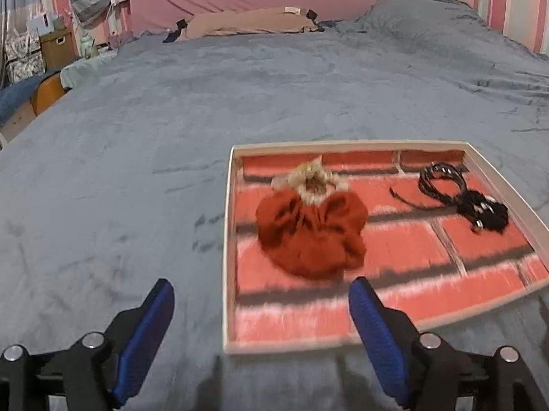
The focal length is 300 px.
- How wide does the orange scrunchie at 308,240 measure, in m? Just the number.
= 0.081
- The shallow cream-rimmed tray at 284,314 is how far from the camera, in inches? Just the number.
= 8.3
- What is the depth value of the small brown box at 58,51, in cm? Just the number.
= 147.6
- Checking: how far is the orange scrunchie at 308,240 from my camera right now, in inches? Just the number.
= 9.1
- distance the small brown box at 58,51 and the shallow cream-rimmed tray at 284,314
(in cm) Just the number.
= 215.3
